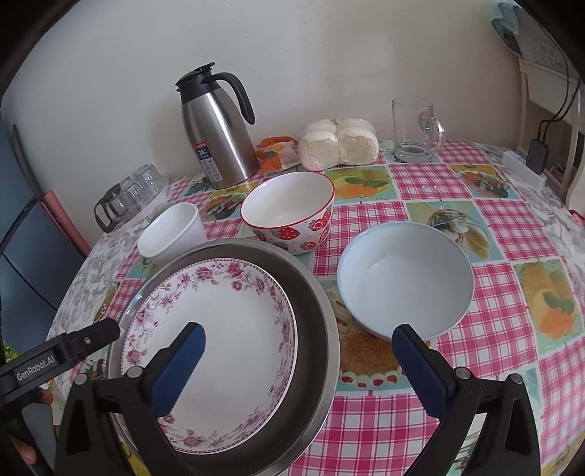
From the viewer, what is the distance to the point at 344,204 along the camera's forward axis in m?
0.32

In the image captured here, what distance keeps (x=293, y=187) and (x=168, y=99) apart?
0.53 meters

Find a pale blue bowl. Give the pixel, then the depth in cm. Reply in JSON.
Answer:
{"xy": [406, 278], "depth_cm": 18.8}

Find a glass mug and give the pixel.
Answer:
(415, 128)

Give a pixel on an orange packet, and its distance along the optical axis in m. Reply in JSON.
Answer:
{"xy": [276, 150], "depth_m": 0.418}

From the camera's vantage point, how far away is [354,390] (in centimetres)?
15.9

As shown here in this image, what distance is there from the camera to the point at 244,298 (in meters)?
0.21

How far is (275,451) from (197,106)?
1.671ft

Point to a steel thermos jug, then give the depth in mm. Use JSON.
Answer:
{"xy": [219, 128], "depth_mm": 373}

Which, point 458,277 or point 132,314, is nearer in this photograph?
point 458,277

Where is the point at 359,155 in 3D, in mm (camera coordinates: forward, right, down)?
(365, 113, -185)

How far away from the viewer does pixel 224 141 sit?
392 mm

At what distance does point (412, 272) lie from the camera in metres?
0.19

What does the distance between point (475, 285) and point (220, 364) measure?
0.870 feet

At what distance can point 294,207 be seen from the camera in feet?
1.03

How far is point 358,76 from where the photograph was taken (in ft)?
1.23

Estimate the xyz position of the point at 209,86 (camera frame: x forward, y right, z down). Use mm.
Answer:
(321, -171, -337)

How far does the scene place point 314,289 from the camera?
0.547 feet

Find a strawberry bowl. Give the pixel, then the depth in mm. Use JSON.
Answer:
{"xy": [293, 212], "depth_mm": 319}

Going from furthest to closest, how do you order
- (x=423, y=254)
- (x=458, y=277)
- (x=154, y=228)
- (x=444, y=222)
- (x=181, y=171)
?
(x=181, y=171), (x=154, y=228), (x=444, y=222), (x=423, y=254), (x=458, y=277)

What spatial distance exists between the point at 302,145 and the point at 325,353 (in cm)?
34.8

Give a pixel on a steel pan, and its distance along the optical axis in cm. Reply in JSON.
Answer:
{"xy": [314, 304], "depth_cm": 16.0}

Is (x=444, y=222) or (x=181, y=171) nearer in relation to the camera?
(x=444, y=222)
